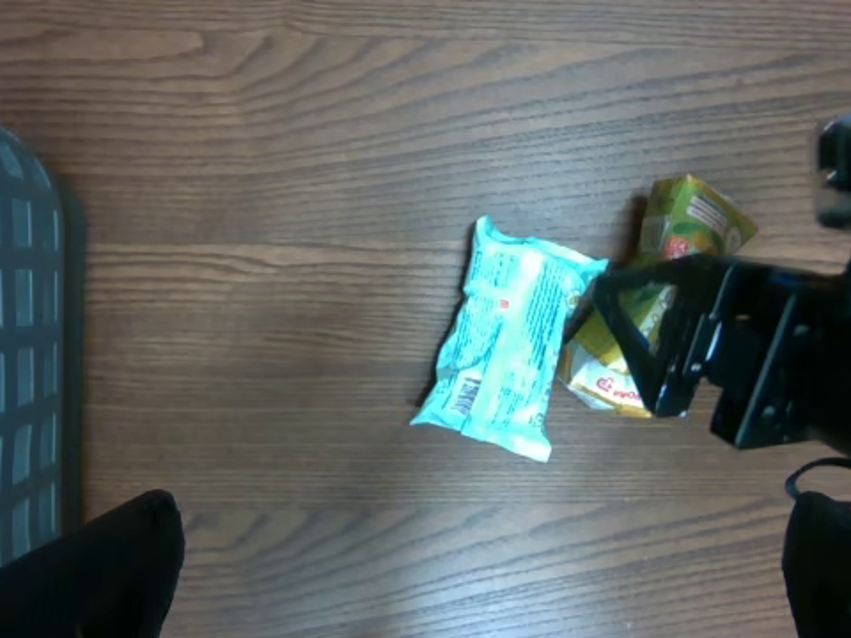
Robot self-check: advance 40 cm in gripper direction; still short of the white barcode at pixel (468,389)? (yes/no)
no

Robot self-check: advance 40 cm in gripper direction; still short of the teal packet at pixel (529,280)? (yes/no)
no

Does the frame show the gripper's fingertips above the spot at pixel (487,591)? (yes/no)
Yes.

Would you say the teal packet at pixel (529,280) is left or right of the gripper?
Right, judging by the image.

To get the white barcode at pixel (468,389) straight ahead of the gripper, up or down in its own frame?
Move the gripper down.

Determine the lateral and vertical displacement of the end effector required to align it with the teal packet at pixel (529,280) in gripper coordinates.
Move the gripper 3.2 cm right and 5.1 cm down.

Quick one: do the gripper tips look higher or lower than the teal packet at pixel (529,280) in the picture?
The gripper tips are lower in the picture.

